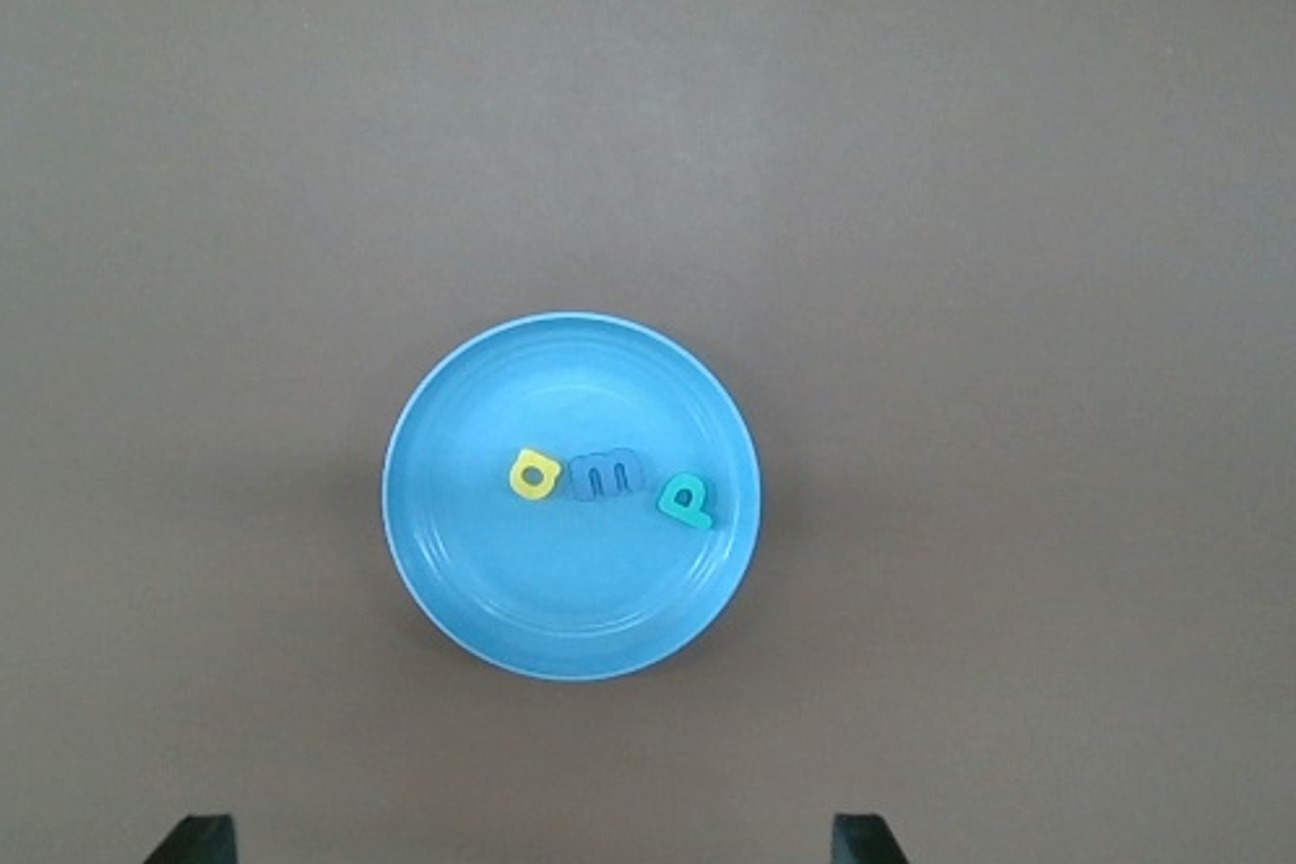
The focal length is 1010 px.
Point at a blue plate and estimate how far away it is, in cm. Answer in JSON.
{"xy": [579, 581], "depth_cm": 55.3}
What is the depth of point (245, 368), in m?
0.54
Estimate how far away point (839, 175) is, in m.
0.52
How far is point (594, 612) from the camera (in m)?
0.55
